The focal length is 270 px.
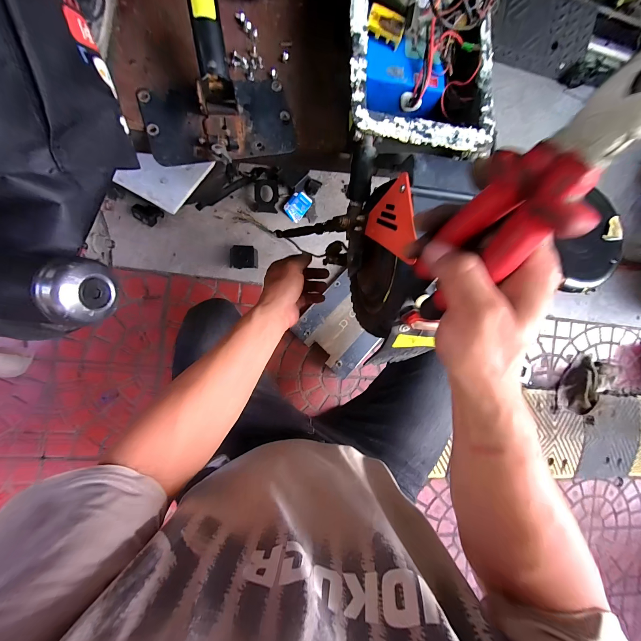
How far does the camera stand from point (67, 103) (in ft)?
0.642

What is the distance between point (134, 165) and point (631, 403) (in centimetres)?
155.6

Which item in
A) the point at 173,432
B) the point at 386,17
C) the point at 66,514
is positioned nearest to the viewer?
the point at 66,514

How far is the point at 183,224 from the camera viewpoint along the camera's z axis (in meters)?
0.754

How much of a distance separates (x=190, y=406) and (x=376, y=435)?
33.5 cm

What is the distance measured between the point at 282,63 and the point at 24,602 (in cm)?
65.8

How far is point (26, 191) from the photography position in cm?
19.3

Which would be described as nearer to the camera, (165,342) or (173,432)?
(173,432)

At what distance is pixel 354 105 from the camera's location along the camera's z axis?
1.179 feet

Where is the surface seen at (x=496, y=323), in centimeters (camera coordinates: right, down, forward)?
(10.8, 0.2, 16.8)

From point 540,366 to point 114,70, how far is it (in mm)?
1300

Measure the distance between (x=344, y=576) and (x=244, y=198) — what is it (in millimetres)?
826

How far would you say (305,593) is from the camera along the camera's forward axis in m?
0.191

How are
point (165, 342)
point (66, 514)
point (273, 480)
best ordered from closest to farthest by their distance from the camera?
point (66, 514), point (273, 480), point (165, 342)

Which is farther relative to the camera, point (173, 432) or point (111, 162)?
point (173, 432)

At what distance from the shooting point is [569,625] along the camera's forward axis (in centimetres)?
21.5

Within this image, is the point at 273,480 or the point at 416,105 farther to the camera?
the point at 416,105

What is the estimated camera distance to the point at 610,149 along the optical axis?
0.423 ft

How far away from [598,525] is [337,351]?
1.195 m

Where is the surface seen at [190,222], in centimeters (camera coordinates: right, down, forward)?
(-36.0, -27.2, 75.6)

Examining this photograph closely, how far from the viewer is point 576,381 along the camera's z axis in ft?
3.063

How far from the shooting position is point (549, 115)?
3.556ft

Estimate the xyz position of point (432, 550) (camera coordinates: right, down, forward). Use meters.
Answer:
(0.116, 0.238, 0.282)
